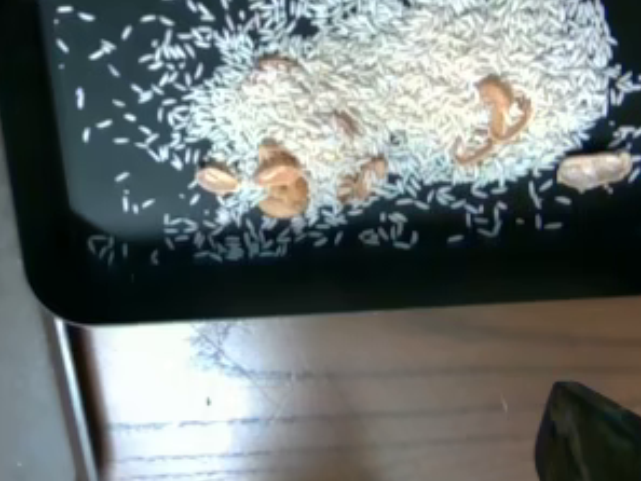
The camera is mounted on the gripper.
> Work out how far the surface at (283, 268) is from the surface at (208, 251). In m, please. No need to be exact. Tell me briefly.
It's about 0.03 metres.
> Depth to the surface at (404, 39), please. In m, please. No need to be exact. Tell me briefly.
The depth is 0.28 metres.
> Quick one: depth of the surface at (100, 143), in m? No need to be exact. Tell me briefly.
That's 0.29 metres.
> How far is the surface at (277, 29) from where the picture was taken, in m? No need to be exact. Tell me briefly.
Depth: 0.28 metres.
